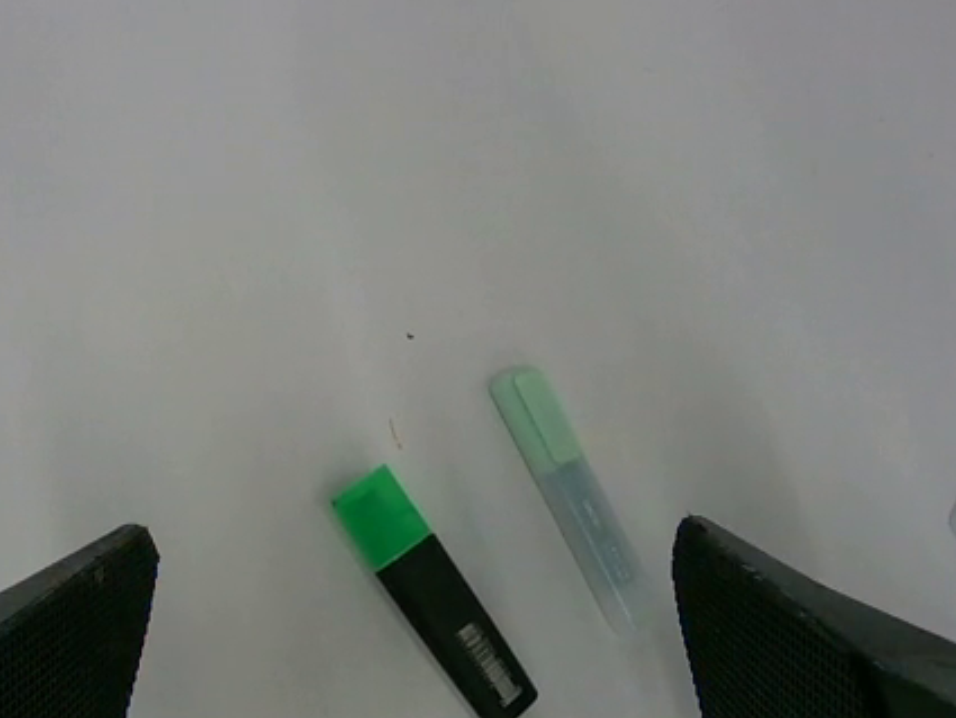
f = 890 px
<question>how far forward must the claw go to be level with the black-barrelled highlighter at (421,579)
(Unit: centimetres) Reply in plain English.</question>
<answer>The black-barrelled highlighter at (421,579) lies ahead of the gripper tips, along the gripper axis, by 8.3 centimetres.</answer>
